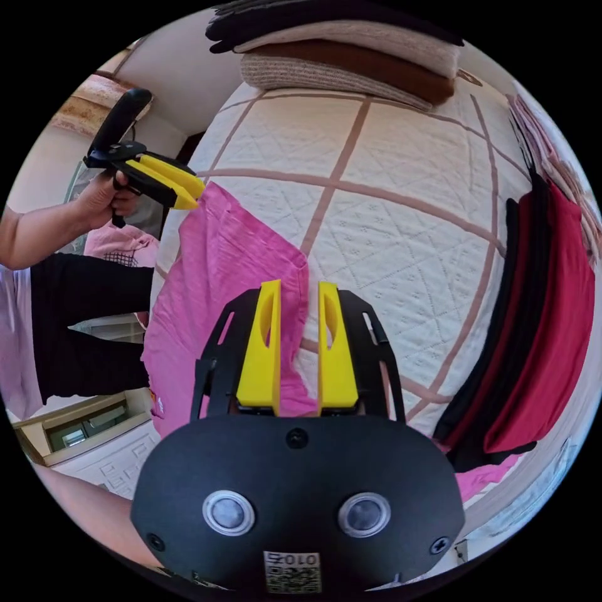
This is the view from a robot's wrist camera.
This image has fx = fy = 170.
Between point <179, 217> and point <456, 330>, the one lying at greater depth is point <179, 217>.
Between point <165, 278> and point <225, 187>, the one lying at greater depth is point <165, 278>.
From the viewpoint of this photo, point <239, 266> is two hundred two millimetres away.
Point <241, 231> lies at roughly one hundred ninety-eight millimetres from the camera.
